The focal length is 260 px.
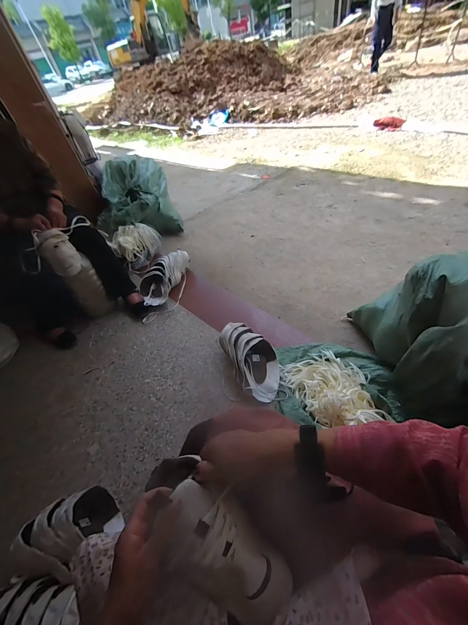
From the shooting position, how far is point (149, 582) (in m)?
0.304

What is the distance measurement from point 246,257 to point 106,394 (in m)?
1.044

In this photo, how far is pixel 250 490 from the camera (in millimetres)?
382

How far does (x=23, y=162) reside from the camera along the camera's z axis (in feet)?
4.058

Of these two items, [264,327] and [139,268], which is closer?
[264,327]

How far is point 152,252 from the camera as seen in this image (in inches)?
66.49

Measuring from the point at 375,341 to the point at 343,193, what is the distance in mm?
1738

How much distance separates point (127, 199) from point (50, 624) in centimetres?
201.9

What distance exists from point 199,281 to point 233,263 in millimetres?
244

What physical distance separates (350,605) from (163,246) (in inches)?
71.86

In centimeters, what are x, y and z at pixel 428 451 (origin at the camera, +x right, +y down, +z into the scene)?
(20.6, 14.7, 27.6)

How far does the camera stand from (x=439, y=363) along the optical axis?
66.9 centimetres

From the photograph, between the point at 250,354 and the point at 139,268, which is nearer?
the point at 250,354

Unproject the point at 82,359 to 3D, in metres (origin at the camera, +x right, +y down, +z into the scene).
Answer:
(-0.719, 0.222, 1.232)

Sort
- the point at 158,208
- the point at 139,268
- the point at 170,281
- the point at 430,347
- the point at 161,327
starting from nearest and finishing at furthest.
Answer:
the point at 430,347
the point at 161,327
the point at 170,281
the point at 139,268
the point at 158,208

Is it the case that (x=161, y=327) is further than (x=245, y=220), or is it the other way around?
(x=245, y=220)

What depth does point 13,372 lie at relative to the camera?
120.5 cm

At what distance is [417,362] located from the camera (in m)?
0.713

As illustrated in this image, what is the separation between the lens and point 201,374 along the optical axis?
3.480 feet

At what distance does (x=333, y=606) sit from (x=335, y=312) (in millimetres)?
1071

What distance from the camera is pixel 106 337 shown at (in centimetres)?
129.3

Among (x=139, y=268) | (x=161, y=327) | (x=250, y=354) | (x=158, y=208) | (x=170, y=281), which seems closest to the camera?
(x=250, y=354)

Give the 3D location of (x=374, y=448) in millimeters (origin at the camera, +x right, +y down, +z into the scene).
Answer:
(162, 157, 301)
